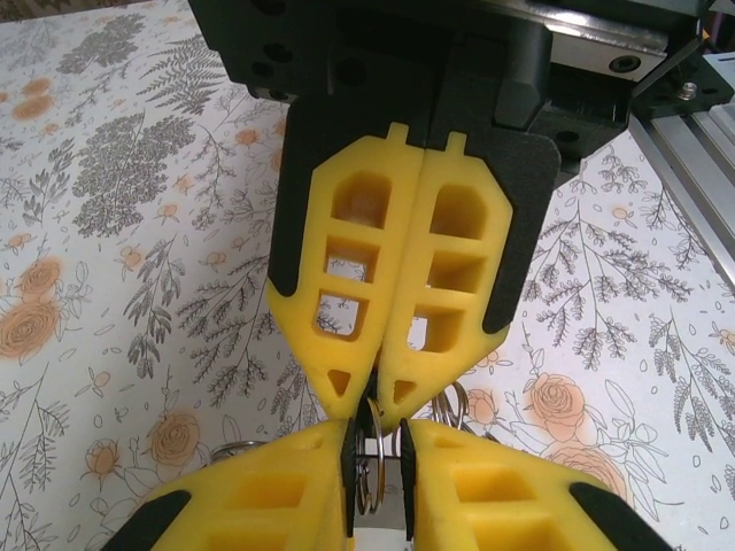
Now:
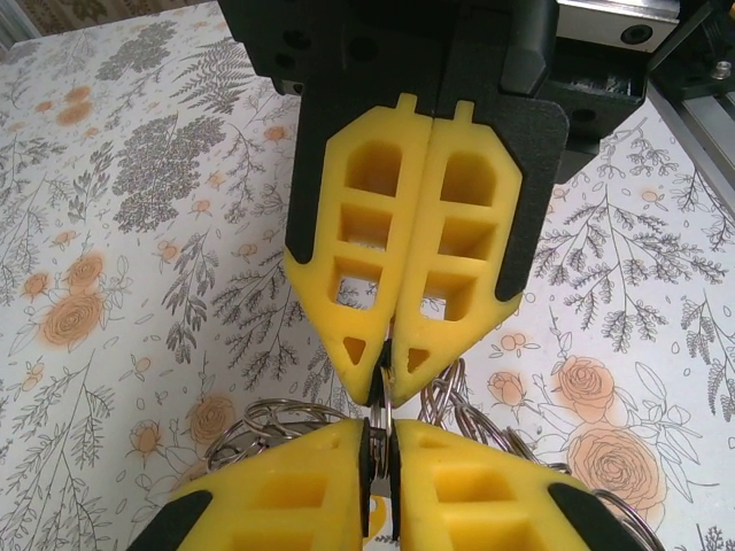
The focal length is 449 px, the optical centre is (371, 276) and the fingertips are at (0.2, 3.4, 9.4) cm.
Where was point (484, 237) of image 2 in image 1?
[471, 267]
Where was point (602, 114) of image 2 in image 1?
[585, 136]
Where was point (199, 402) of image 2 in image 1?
[161, 419]
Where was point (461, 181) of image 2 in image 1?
[445, 208]
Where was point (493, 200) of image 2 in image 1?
[483, 233]
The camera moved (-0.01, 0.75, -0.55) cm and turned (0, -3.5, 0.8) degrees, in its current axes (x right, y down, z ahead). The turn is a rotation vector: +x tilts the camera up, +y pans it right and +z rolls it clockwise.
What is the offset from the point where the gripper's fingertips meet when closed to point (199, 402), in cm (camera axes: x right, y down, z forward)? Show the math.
Match in image 1: (161, 419)
Lens distortion: small
With the camera's turn undone = (161, 419) rotated by (0, 3.5, -0.8) degrees = (195, 418)
Disparity in y = 418 - 402 = 16 px
Pixels from centre = 418 - 276 = 142 px
Depth = (focal length * move down - pixels from centre * move ahead) / disparity = (449 * 0.75 - 142 * (-0.55)) / 16 = (336.75 - (-78.1)) / 16 = 414.85 / 16 = 25.9 cm
Right of the camera = (x - centre x) * depth / focal length = (199 - 371) * 25.9 / 449 = -9.9 cm
Down from the camera = (y - centre y) * depth / focal length = (402 - 276) * 25.9 / 449 = 7.3 cm
Offset = (right, down, depth) - fingertips = (-9.9, 7.3, 25.9) - (0.2, 3.4, 9.4) = (-10.1, 3.9, 16.5) cm
Would the fingertips close on that exact spot? no
